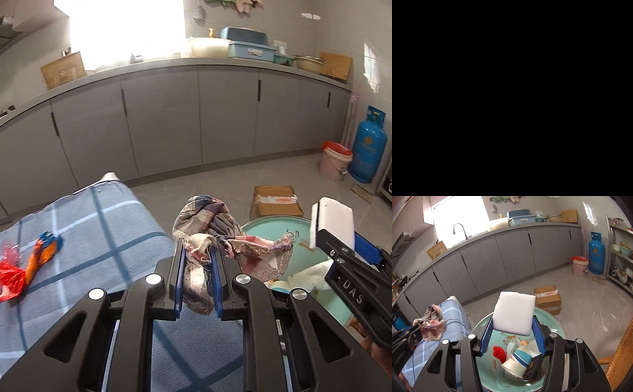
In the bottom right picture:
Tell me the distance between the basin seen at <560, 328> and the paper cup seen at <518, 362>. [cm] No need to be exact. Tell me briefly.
It's about 13 cm.
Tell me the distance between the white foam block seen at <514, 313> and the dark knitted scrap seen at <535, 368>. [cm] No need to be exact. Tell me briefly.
It's about 19 cm.
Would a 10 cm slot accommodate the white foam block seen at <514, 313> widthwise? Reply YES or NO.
YES
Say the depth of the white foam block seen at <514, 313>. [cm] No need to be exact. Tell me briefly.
I'd say 12 cm.
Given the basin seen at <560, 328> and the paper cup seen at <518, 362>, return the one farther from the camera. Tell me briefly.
Probably the paper cup.
